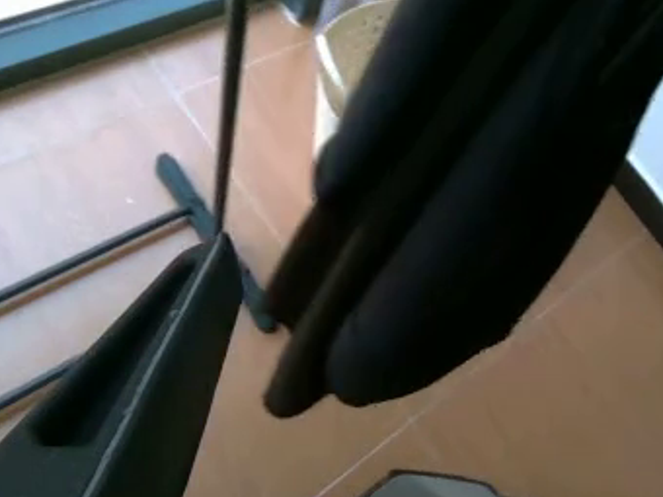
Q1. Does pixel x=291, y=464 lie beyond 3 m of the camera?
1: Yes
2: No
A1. 2: No

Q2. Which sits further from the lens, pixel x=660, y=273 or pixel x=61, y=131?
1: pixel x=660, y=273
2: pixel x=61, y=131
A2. 1: pixel x=660, y=273

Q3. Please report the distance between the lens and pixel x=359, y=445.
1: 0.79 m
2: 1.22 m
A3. 2: 1.22 m

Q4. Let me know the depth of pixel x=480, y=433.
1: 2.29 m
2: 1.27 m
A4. 2: 1.27 m

